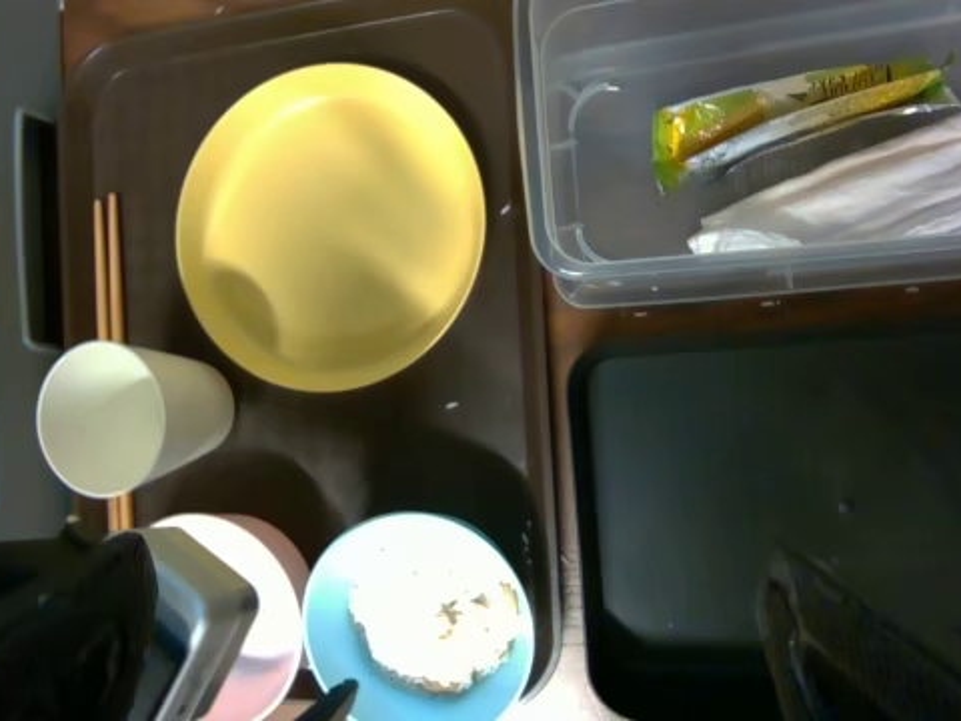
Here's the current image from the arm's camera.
forward reach from the fingertips to the cup near (137, 409) ... 8.3 inches
the yellow plate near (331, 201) left-right relation to gripper ... left
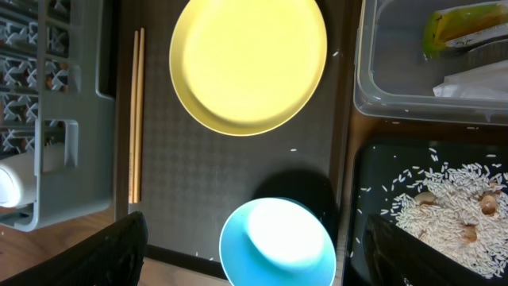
forward reach from the fingertips to the light blue bowl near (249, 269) ... 5.0 inches
the black tray near (386, 156) left-right relation to gripper ... right
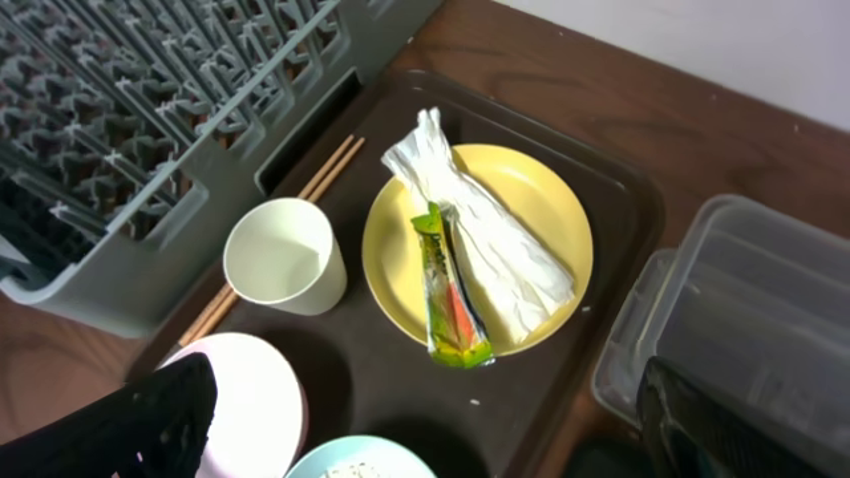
forward reach from the fingertips to the yellow plate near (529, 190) ... 11.4 inches
the cup left-right relation to gripper ... left
